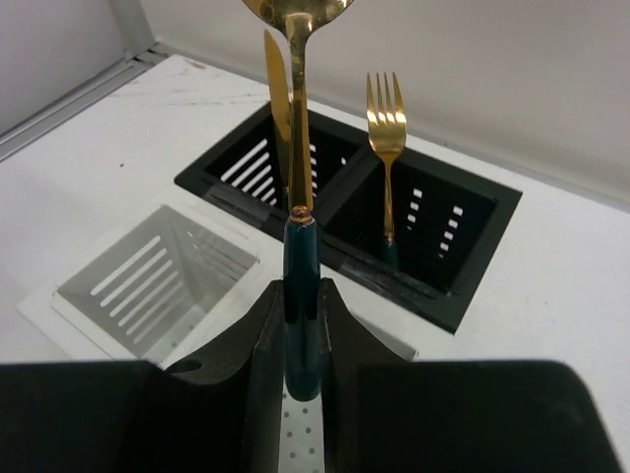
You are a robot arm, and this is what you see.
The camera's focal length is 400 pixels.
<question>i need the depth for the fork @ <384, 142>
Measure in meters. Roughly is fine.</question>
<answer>It's 0.25 meters away.</answer>
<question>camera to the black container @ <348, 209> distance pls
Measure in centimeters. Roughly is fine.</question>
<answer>Roughly 24 centimeters.</answer>
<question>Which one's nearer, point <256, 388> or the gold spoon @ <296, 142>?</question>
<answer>Point <256, 388> is the nearer one.</answer>
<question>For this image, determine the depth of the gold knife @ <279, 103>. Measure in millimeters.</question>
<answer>Around 278 millimeters.</answer>
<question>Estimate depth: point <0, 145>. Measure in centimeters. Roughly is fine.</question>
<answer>Its depth is about 51 centimeters.</answer>
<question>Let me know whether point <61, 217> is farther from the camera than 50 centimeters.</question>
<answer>no</answer>
